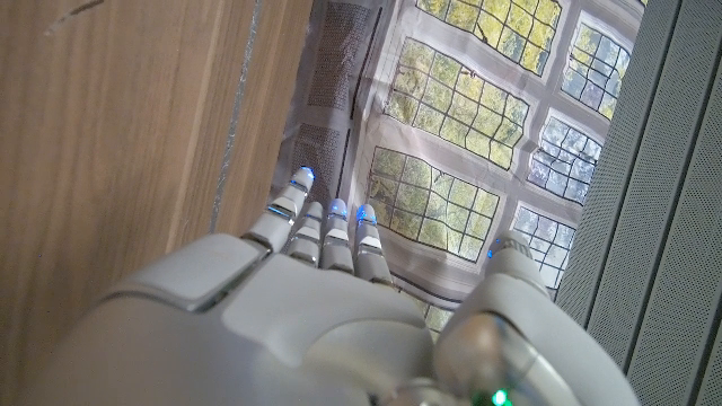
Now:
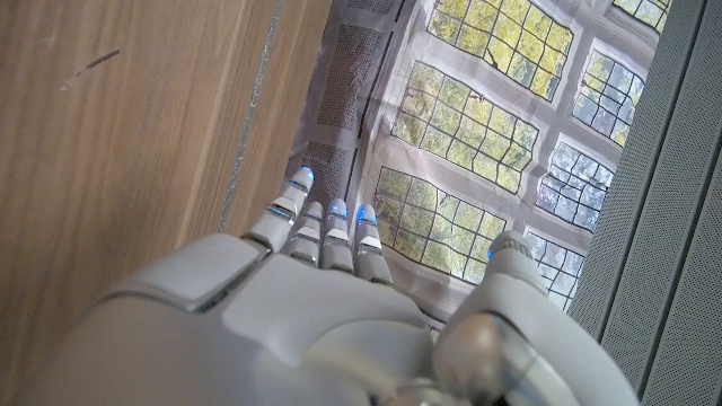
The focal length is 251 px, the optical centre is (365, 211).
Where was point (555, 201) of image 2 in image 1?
[546, 175]
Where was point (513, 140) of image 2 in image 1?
[505, 116]
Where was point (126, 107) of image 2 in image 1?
[114, 65]
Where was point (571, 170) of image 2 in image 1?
[561, 145]
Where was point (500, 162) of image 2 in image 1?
[492, 139]
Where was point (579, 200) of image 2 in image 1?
[569, 174]
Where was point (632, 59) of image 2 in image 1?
[618, 31]
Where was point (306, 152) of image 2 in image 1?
[298, 135]
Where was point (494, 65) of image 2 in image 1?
[484, 40]
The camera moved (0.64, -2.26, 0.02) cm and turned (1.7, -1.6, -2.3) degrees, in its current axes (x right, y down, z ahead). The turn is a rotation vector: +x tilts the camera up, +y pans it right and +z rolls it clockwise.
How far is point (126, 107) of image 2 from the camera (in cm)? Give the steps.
Match in image 1: (114, 65)
Lens distortion: small, but non-square pixels can throw off triangulation
Estimated depth ≈ 15.6 cm
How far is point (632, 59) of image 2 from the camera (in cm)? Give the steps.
Match in image 1: (618, 31)
Lens distortion: small, but non-square pixels can throw off triangulation
Estimated depth ≈ 63.3 cm
